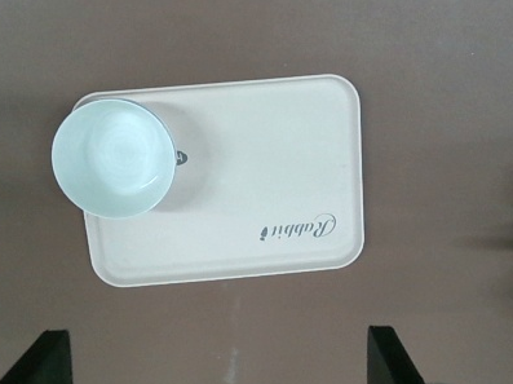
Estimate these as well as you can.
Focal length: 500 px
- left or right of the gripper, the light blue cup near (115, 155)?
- Hmm, left.
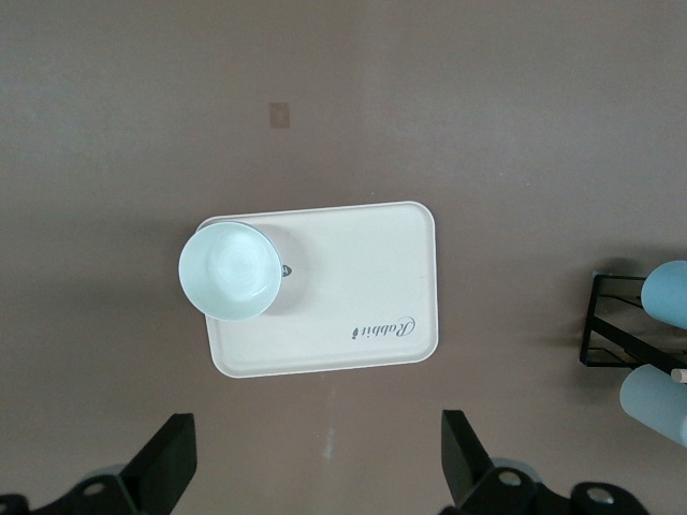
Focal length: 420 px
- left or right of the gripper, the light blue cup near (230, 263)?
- Hmm, left.
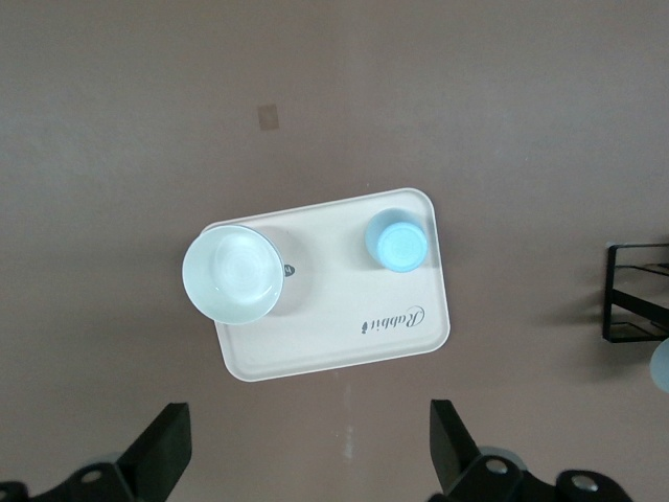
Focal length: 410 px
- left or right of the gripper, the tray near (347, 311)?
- Hmm, right.
